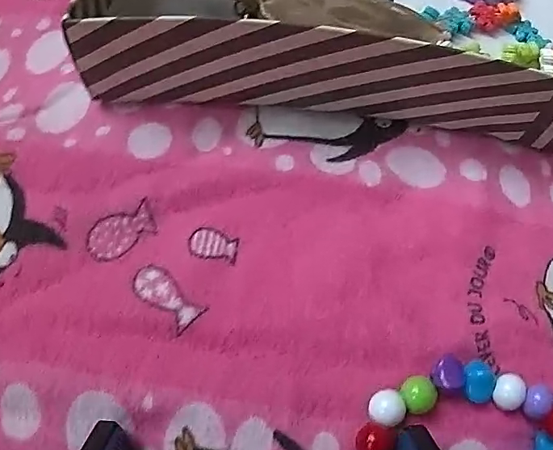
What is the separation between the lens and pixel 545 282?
13.7 centimetres

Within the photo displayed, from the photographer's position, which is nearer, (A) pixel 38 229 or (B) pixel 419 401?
(B) pixel 419 401

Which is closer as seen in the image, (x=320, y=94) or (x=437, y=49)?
(x=437, y=49)

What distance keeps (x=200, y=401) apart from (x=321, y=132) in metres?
0.090

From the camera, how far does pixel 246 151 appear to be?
0.152 meters

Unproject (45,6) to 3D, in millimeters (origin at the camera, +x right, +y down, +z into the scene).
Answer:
(-95, -98, 182)

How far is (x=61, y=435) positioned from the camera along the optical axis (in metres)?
0.108

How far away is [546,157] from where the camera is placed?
0.526ft

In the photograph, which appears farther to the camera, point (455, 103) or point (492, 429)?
point (455, 103)

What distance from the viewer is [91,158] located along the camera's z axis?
14.8 centimetres

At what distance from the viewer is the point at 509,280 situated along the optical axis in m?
0.136

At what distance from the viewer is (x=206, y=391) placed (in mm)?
116

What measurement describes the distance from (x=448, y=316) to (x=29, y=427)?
0.380 feet

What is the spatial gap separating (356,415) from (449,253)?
55 mm

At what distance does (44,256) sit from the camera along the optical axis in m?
0.132

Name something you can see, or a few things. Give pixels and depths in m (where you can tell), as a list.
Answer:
- multicolour bead bracelet (468, 389)
- pink penguin blanket (266, 288): 0.131 m

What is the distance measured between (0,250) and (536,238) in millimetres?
165

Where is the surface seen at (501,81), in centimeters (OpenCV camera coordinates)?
(6.6, -4.5, 13.3)
